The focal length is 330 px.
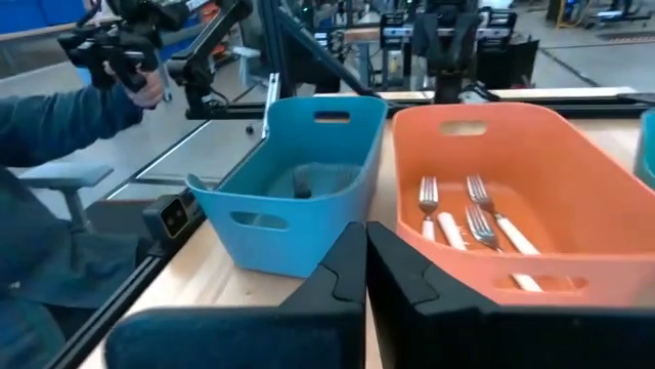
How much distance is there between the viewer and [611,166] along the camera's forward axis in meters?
0.30

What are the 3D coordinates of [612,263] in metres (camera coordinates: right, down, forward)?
(0.173, 0.049, 0.201)

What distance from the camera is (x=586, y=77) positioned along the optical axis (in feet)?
10.17

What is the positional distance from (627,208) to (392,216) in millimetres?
238

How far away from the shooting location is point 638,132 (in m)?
0.57

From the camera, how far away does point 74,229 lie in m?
0.73

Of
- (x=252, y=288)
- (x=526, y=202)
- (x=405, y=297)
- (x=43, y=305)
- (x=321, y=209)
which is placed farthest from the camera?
(x=43, y=305)

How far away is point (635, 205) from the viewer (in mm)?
273

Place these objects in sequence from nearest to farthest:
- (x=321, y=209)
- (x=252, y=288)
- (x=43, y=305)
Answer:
(x=321, y=209)
(x=252, y=288)
(x=43, y=305)

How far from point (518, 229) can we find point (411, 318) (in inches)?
15.61

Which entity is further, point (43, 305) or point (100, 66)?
point (43, 305)

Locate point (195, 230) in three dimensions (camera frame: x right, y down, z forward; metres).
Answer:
(-0.186, 0.065, 0.467)

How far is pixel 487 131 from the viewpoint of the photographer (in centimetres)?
43.6

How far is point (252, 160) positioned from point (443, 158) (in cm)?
27.6

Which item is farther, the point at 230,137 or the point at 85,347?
the point at 230,137

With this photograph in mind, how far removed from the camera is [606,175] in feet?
1.01

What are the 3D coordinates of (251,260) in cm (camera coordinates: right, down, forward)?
(-8.6, 8.5, 36.9)

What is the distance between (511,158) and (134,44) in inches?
21.21

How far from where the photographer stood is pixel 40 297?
23.47 inches

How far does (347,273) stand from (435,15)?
49.6 cm

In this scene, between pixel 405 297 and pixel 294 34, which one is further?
pixel 294 34

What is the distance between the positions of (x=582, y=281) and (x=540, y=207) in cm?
20.8

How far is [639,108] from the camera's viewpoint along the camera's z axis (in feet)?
2.01
